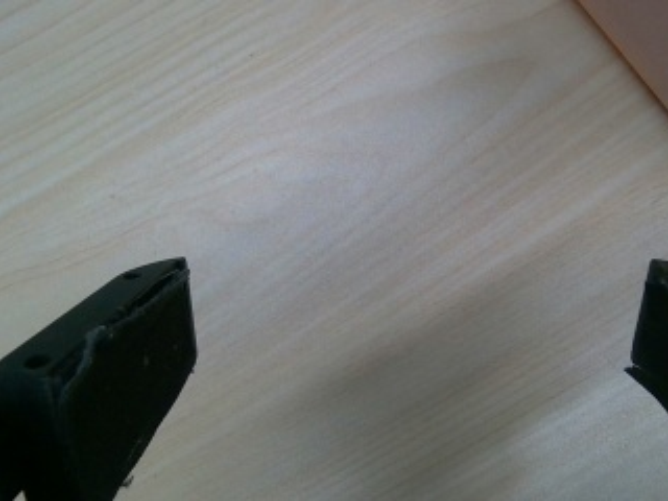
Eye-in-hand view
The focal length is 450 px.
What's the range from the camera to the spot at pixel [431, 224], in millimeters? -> 141 mm
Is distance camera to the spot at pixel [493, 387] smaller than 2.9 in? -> No
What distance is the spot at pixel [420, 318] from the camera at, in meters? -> 0.14 m
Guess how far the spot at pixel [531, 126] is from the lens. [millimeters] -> 140 mm
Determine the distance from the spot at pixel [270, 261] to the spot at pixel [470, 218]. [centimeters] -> 7 cm
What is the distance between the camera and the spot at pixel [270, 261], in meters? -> 0.15 m
